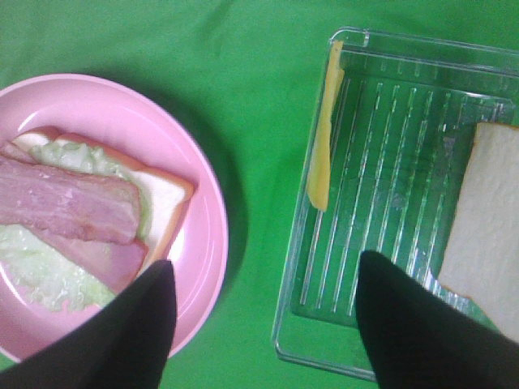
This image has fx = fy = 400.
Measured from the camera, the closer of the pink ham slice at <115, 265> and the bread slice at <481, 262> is the bread slice.
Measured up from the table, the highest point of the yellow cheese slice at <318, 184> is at 8.6 cm.
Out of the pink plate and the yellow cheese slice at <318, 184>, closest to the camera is the yellow cheese slice.
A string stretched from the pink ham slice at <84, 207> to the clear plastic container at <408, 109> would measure 22.5 cm.
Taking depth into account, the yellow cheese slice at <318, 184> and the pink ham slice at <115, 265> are 15.4 cm apart.
